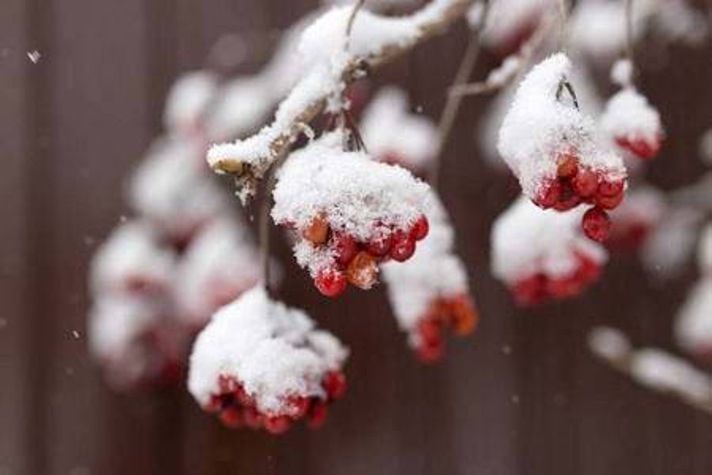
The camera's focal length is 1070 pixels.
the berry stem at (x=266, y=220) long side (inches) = 2
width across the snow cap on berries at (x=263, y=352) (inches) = 2
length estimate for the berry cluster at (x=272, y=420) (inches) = 2
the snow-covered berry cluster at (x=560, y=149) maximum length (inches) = 2
